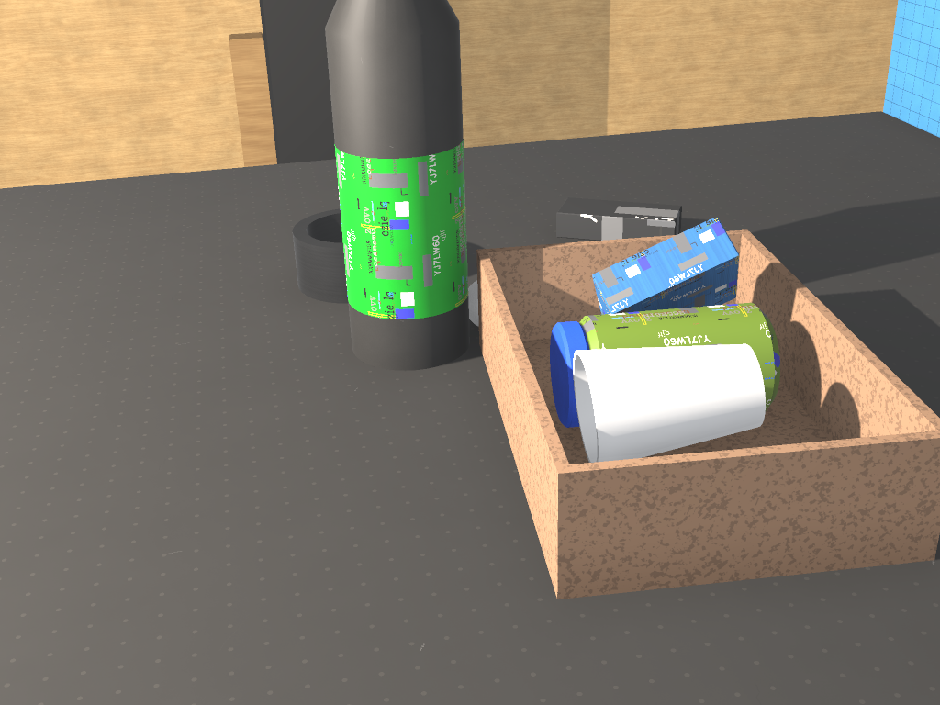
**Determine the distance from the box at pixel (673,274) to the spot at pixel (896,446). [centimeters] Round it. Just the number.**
19

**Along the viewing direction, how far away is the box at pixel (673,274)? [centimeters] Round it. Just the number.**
69

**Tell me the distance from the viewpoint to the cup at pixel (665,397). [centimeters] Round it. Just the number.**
60

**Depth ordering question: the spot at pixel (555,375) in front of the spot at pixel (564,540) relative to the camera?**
Nope.

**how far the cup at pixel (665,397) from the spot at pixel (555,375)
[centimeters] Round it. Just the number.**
12

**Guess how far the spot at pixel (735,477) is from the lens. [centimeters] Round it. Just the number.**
54

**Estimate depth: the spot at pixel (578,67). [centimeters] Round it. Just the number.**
321

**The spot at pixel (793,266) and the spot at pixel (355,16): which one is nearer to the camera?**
spot at pixel (355,16)

